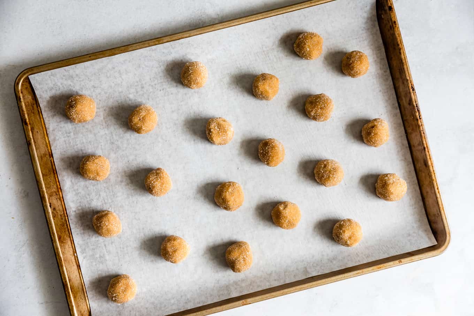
Query: How wide does the cookie dough ball at (390, 187) measure in m? Tell me briefly.
Result: 0.037 m or so.
Query: How much is the width of the round dough ball at (239, 256) in m? Tell me briefly.
Result: I'd say 0.036 m.
Query: Could you work out the distance between the cookie dough ball at (390, 187) and the round dough ball at (239, 256) in m? Tell me briefly.
Result: About 0.194 m.
